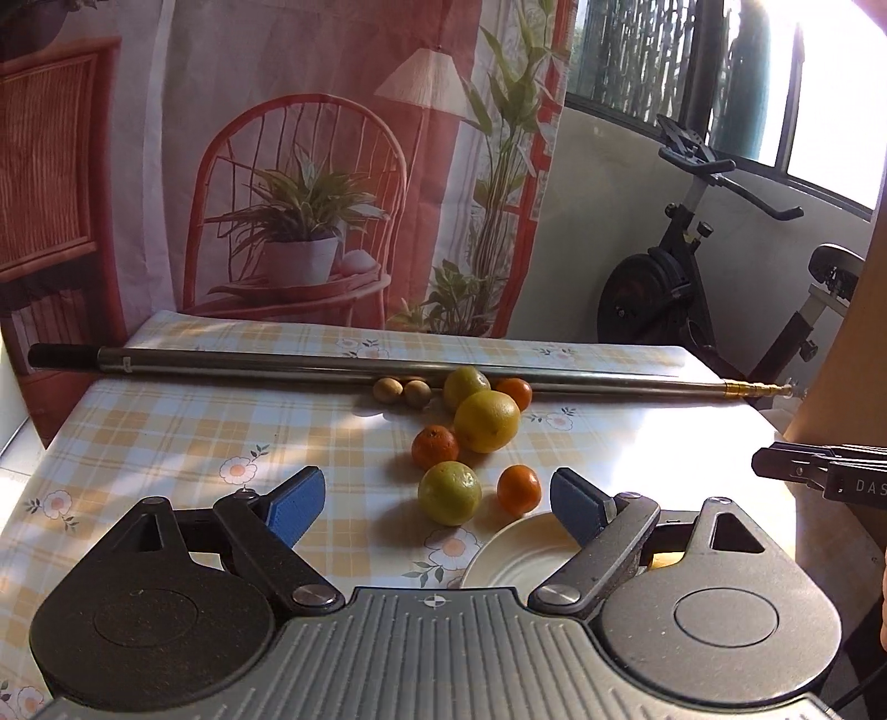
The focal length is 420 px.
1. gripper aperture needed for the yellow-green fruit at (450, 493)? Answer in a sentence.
The breadth of the yellow-green fruit at (450, 493) is about 44 millimeters.
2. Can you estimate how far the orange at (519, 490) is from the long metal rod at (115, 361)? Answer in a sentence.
The real-world distance between the long metal rod at (115, 361) and the orange at (519, 490) is approximately 428 millimeters.
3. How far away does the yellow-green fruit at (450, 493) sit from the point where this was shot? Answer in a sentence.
In this image, the depth of the yellow-green fruit at (450, 493) is roughly 278 millimeters.
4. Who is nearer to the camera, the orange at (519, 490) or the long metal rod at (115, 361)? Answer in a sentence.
The nearer to the camera, of the orange at (519, 490) and the long metal rod at (115, 361), is the orange.
